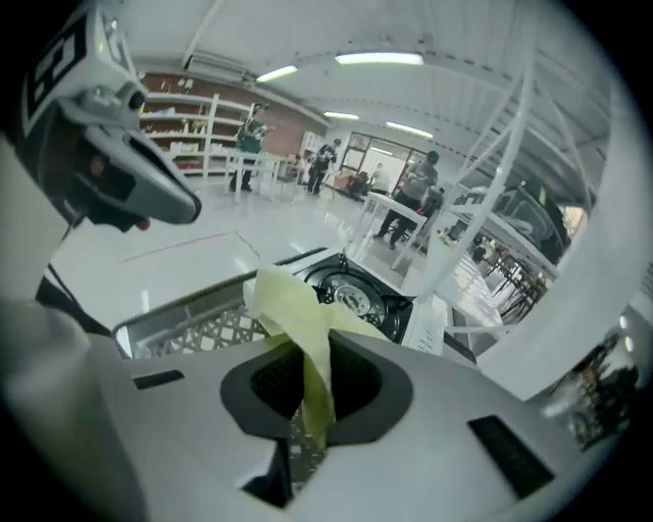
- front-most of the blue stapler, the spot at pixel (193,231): no blue stapler in this image
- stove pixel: (352,291)
